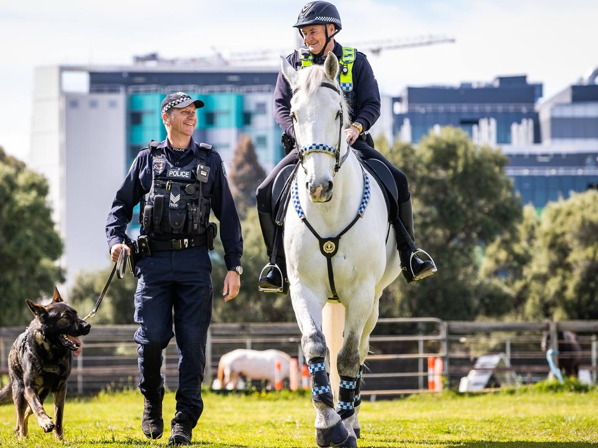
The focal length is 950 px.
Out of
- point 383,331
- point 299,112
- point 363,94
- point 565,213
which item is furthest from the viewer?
point 565,213

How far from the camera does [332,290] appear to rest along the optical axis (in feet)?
26.3

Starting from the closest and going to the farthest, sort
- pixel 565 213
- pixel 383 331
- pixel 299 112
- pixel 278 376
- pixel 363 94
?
pixel 299 112 → pixel 363 94 → pixel 278 376 → pixel 383 331 → pixel 565 213

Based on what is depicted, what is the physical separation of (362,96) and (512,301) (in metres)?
45.0

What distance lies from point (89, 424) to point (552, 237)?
4521 cm

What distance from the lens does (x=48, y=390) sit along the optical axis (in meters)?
8.63

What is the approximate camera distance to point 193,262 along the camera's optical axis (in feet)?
27.1

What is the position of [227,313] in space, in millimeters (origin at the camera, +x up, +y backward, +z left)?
(-4785, -50247, 3825)

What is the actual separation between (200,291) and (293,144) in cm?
161

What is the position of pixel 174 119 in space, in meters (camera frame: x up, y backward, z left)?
(0.93, -8.44, 1.12)

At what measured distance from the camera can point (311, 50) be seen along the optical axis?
29.2 feet

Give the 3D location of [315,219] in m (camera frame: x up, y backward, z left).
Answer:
(0.03, -7.86, -0.14)

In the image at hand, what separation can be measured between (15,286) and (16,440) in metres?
45.6

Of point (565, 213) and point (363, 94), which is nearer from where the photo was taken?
point (363, 94)

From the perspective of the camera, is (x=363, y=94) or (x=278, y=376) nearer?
(x=363, y=94)

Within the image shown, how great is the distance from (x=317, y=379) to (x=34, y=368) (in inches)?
104

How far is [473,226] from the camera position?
162ft

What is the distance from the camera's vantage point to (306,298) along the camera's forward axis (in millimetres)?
7850

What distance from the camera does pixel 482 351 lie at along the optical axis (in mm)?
48042

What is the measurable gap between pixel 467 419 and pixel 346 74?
15.5 feet

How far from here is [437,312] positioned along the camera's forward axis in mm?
45958

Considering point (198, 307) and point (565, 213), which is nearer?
point (198, 307)

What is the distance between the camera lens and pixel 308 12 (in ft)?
28.9
